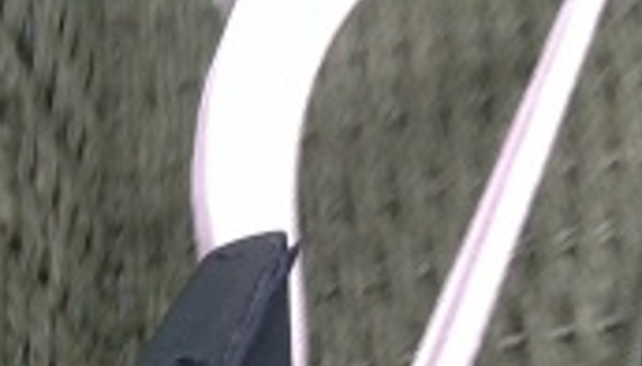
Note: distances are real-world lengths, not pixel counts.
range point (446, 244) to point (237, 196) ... 9.5 centimeters
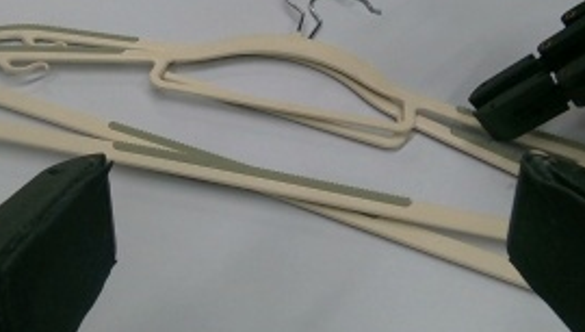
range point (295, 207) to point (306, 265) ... 3.2 centimeters
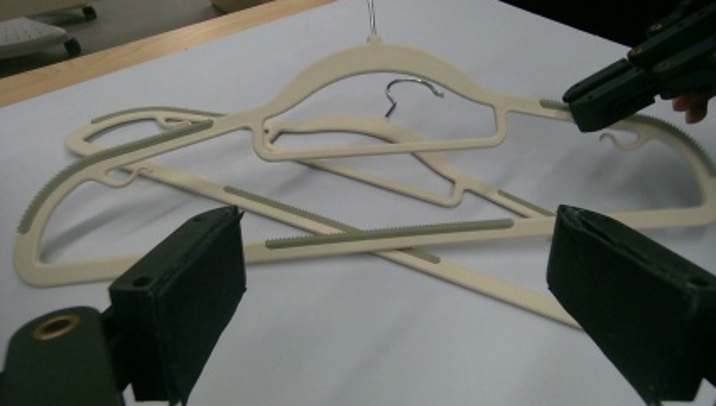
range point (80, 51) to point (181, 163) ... 173.2 centimeters
